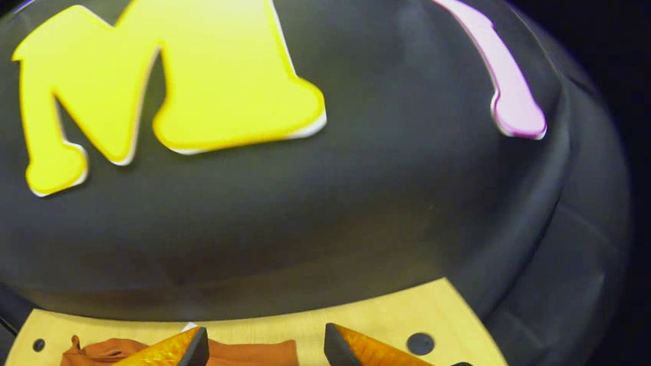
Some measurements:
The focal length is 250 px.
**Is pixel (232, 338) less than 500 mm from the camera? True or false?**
true

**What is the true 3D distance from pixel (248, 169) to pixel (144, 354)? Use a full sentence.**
The straight-line distance between pixel (248, 169) and pixel (144, 354) is 188 mm.

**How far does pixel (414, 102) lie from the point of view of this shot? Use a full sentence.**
The camera is separated from pixel (414, 102) by 251 mm.

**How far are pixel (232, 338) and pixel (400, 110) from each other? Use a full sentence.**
Between pixel (232, 338) and pixel (400, 110), the distance is 430 mm.

